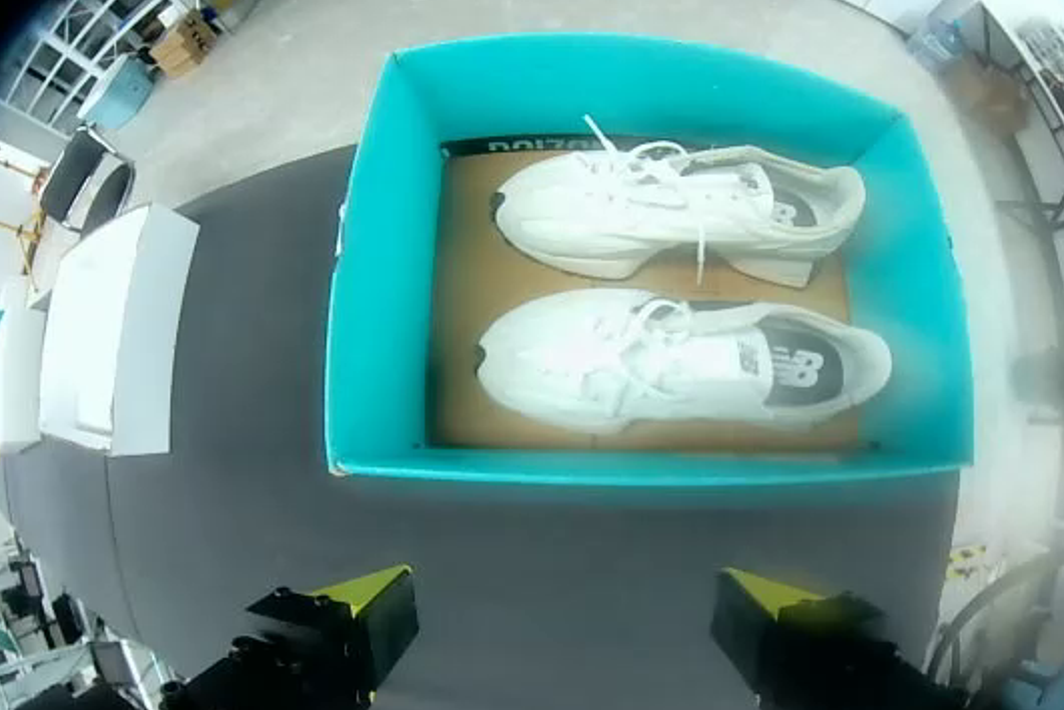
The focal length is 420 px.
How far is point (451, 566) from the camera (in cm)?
34.7
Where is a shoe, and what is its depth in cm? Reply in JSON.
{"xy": [592, 362], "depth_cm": 25.5}
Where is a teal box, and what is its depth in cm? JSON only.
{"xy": [497, 85], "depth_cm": 24.1}
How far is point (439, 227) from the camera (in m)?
0.336
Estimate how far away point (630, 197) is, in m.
0.256
